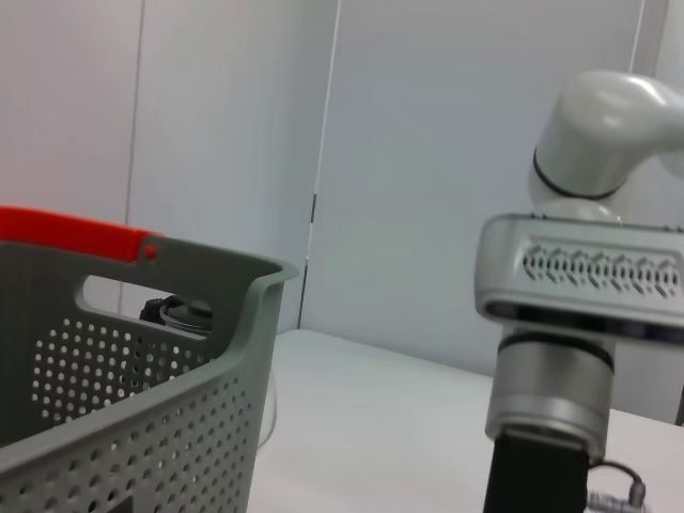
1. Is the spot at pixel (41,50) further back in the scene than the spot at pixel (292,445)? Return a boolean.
false
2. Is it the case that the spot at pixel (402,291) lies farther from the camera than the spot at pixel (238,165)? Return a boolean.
true
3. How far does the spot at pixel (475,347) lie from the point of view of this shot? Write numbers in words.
ninety-one centimetres
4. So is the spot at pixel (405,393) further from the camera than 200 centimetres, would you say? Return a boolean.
false
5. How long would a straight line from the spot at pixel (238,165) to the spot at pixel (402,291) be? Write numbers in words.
thirty-one centimetres
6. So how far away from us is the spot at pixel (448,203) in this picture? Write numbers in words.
ninety centimetres
